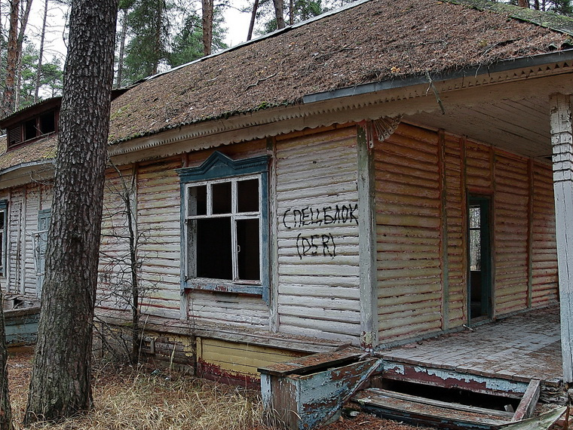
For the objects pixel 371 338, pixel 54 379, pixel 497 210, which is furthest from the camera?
pixel 497 210

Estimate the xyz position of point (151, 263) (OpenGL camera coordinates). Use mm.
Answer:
(-2217, -799, -8187)

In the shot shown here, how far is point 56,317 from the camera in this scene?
4.76 metres

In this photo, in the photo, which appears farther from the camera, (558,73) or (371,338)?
(371,338)

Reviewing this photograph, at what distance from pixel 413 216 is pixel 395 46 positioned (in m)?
2.05

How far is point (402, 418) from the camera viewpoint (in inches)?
196

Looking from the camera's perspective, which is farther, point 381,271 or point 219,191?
point 219,191

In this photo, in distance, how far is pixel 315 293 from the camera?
20.5 feet

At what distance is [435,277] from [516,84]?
9.25 ft

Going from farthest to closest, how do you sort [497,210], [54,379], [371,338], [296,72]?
[497,210], [296,72], [371,338], [54,379]

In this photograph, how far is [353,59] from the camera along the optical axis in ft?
20.9

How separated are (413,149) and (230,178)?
245 centimetres

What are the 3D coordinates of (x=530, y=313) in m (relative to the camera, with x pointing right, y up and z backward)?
(4.26, -1.75, -9.41)

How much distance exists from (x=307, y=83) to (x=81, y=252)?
130 inches

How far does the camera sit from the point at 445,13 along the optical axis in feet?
21.3

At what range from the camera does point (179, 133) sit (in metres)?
7.29

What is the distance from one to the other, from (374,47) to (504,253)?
4520mm

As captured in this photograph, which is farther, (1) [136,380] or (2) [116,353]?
(2) [116,353]

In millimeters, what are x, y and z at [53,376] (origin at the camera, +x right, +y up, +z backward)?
(-2256, -1560, -4675)

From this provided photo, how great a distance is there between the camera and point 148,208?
8.29 m

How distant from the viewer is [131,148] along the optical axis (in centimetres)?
796

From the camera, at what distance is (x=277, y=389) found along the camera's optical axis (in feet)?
15.9

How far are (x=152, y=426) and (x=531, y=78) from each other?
4658 millimetres
